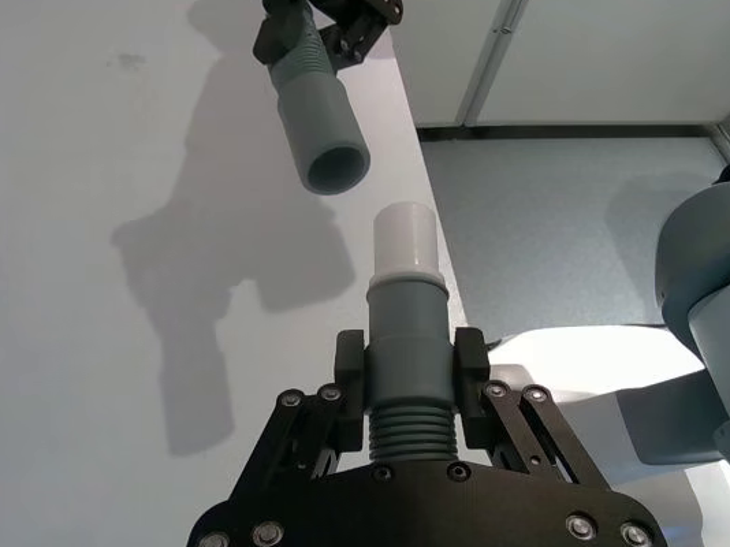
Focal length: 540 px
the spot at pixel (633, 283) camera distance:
1.558 meters
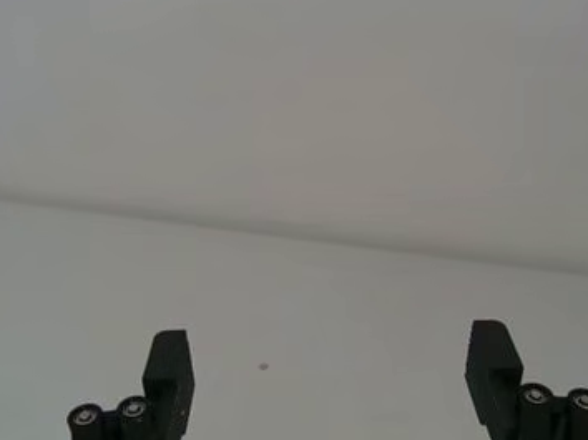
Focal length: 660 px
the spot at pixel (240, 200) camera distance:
0.497 meters
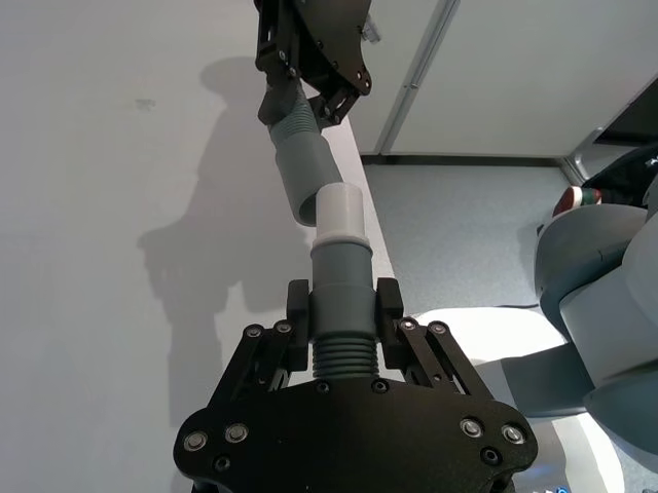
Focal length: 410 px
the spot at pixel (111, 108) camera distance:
0.363 meters
